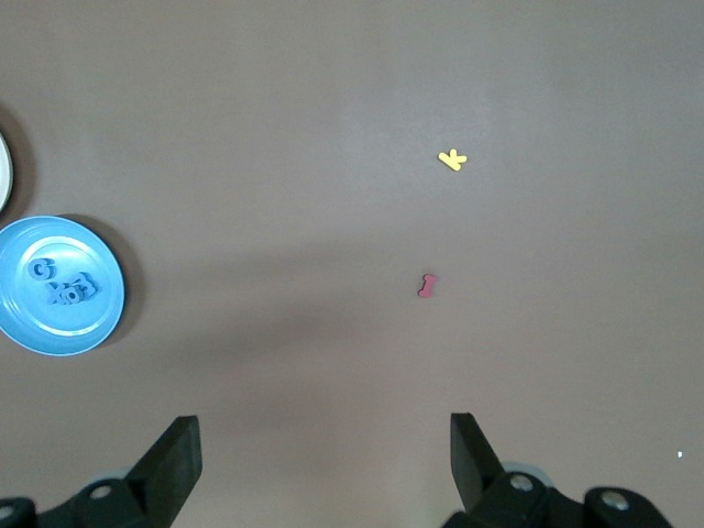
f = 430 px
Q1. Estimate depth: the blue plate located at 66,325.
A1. 0.607 metres.

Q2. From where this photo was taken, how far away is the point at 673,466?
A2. That's 0.642 metres.

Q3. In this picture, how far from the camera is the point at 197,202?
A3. Approximately 0.585 metres.

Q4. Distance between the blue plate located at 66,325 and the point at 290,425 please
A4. roughly 0.356 metres

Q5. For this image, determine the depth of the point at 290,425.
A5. Roughly 0.640 metres from the viewpoint.

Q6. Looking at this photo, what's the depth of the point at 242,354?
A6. Depth: 0.621 metres.

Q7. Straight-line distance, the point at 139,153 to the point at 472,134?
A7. About 0.451 metres, straight-line.

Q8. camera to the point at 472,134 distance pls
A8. 0.566 metres or so.

